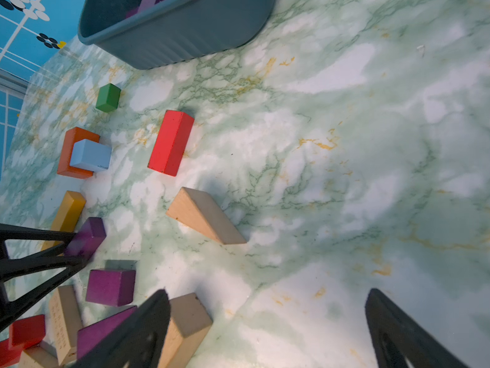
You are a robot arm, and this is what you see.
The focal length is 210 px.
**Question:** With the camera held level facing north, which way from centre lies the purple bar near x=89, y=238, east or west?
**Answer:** west

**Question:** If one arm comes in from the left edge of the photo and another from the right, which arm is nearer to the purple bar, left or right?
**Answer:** left

